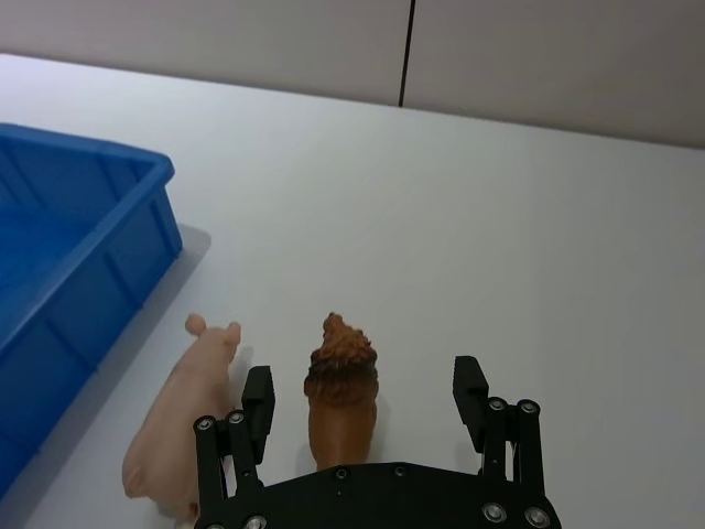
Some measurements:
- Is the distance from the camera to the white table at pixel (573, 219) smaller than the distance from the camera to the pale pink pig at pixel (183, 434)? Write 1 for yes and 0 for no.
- 0
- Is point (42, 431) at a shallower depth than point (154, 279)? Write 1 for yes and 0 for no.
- 1
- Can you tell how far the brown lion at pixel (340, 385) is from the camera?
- 18.1 centimetres, roughly.
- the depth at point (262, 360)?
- Close to 25.9 centimetres.
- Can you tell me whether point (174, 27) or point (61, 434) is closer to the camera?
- Point (61, 434), I think.
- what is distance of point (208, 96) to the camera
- 46.0 centimetres or so.
